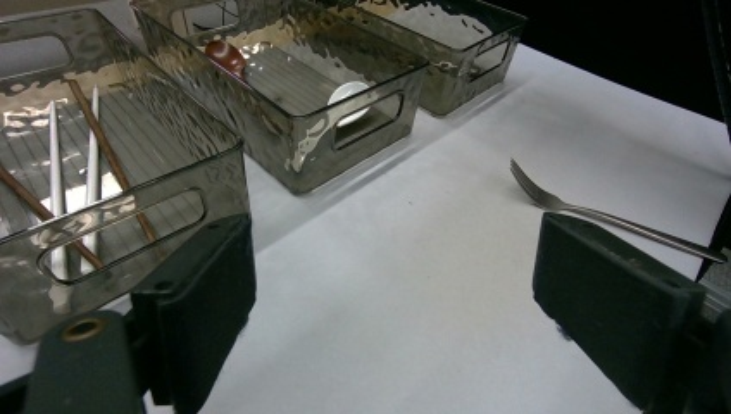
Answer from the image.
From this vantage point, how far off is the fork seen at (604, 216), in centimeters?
Depth: 32.7cm.
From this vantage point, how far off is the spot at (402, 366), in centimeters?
Depth: 22.1cm.
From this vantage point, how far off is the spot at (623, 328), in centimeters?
Depth: 7.0cm.
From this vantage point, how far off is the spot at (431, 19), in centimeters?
Depth: 52.0cm.
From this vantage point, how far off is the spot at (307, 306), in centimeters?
Depth: 24.2cm.
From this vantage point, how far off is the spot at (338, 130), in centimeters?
Depth: 35.7cm.
